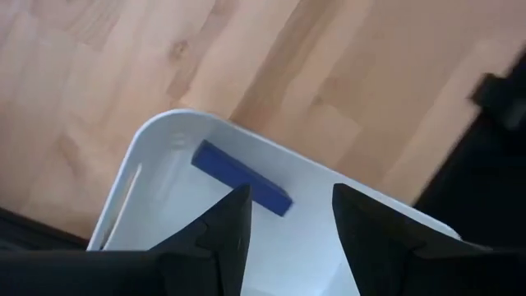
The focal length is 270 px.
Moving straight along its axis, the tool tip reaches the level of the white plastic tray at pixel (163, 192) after eight centimetres.
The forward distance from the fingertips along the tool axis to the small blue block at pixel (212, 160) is eight centimetres.
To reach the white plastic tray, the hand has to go left.
